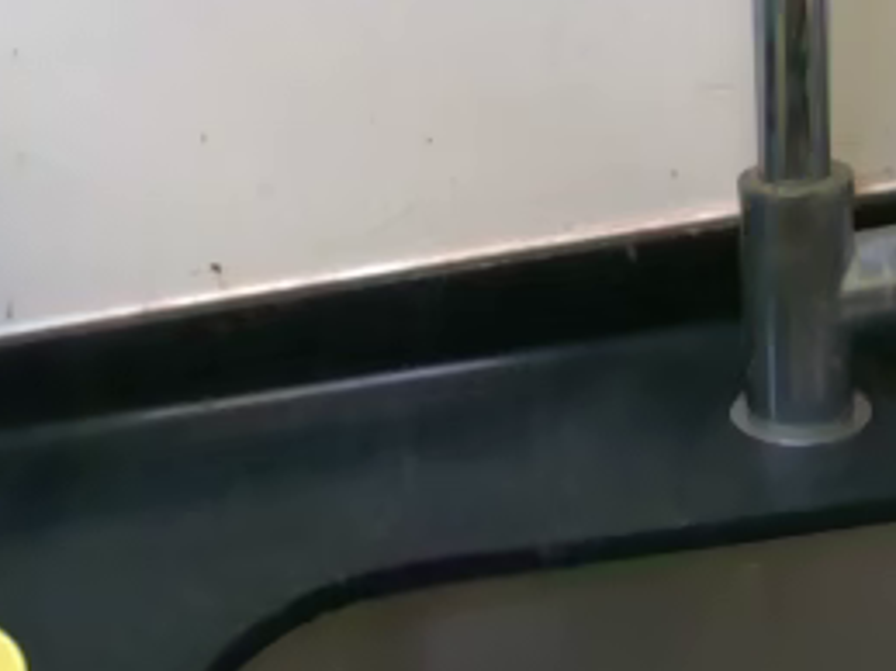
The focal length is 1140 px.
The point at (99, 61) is 15.6 centimetres above the countertop.
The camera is 24.3 centimetres above the countertop.
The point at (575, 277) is 3.6 centimetres above the countertop.
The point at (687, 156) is 7.5 centimetres above the countertop.
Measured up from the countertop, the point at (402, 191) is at 8.0 centimetres.
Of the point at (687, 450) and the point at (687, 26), the point at (687, 26) is higher.
